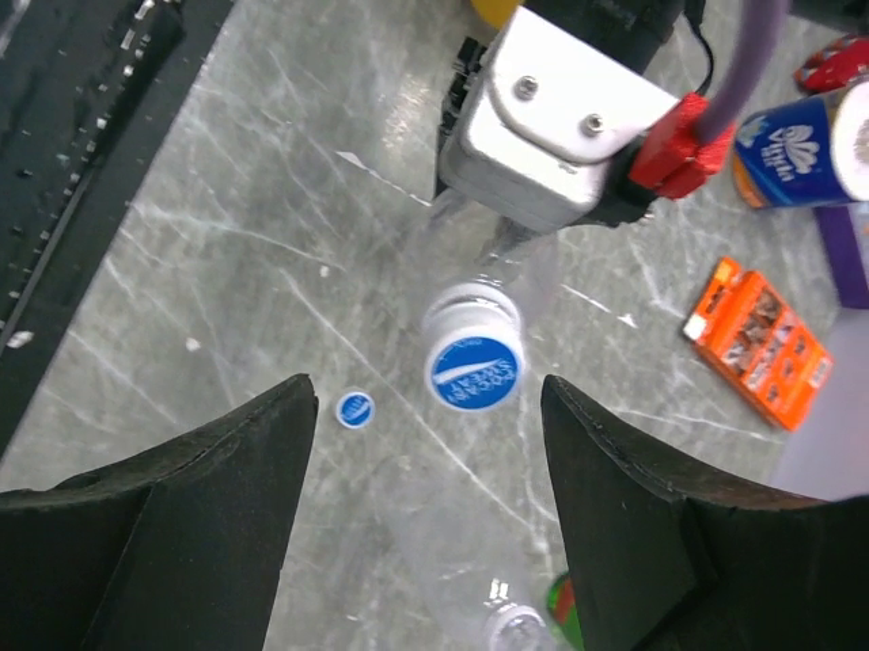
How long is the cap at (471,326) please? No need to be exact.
0.04 m
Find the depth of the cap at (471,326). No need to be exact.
0.15 m
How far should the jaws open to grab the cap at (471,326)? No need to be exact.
0.03 m
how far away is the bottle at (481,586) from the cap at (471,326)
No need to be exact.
0.22 m
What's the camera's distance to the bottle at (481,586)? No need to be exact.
0.31 m
